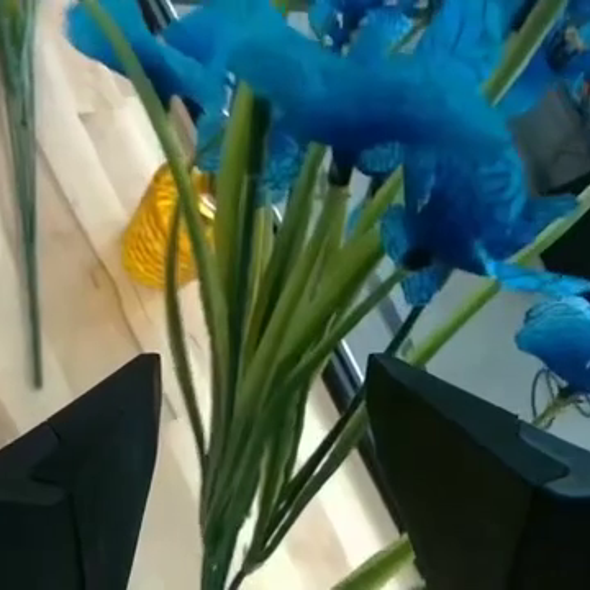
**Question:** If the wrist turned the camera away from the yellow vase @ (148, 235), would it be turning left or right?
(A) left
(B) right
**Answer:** B

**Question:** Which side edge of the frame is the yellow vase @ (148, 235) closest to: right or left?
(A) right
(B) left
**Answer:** B

